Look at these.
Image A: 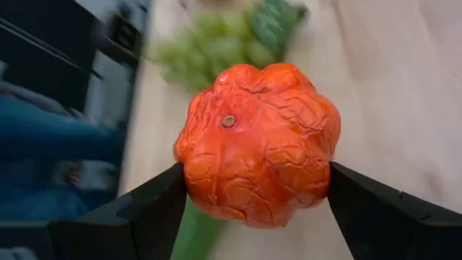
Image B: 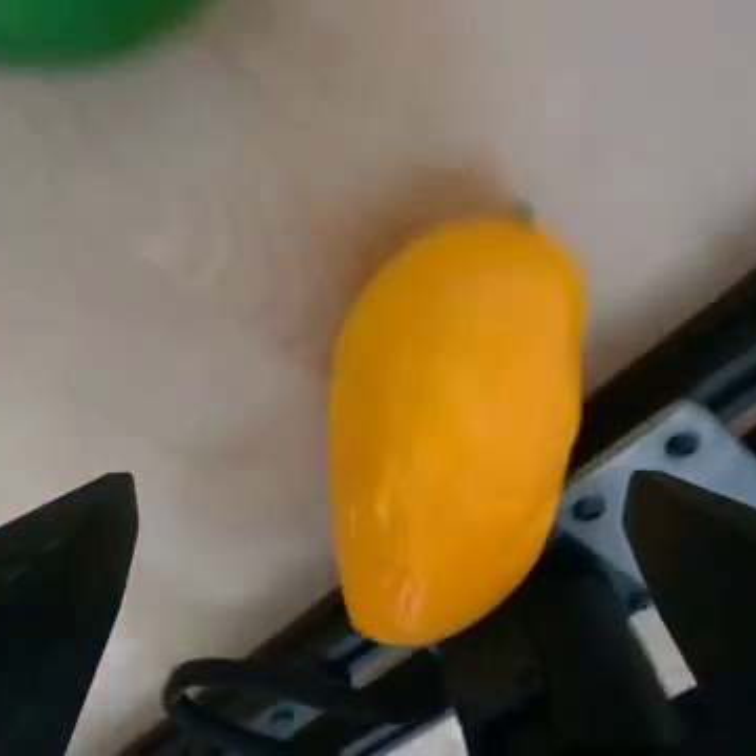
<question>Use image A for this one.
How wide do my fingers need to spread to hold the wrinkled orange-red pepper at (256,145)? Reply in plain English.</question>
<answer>The breadth of the wrinkled orange-red pepper at (256,145) is about 6.7 cm.</answer>
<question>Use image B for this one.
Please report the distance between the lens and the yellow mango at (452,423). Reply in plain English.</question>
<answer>The camera is separated from the yellow mango at (452,423) by 14.5 cm.</answer>
